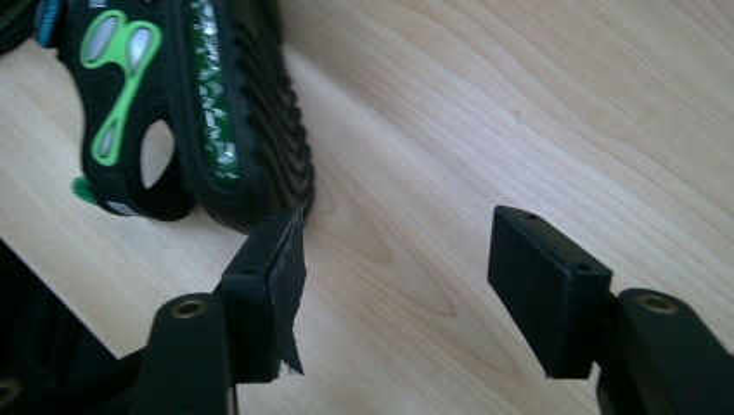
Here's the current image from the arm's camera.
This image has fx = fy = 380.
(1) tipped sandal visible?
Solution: Yes
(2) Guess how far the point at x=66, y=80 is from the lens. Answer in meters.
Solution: About 0.200m
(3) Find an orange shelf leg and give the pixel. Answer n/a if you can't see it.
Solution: n/a
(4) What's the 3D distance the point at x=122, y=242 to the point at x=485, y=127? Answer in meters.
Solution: About 0.191m
